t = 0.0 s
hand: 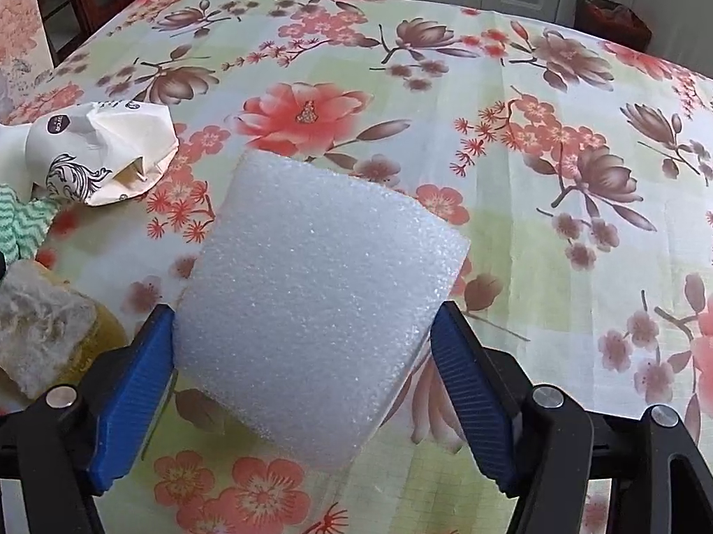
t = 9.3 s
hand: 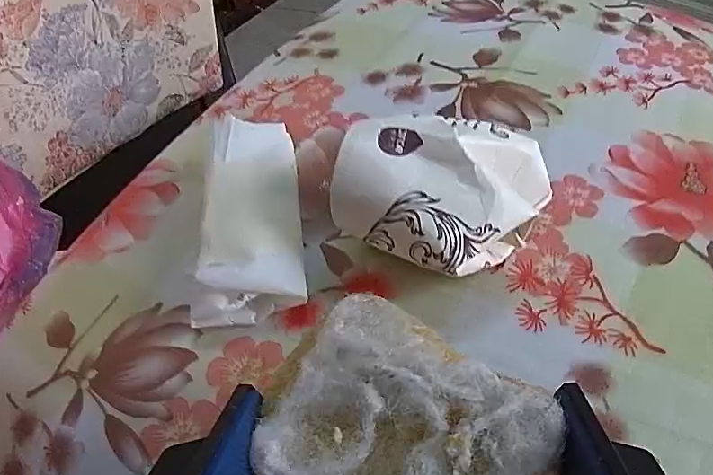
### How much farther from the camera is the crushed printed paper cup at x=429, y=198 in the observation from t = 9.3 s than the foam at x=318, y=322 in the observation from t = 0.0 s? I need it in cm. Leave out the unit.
7.7

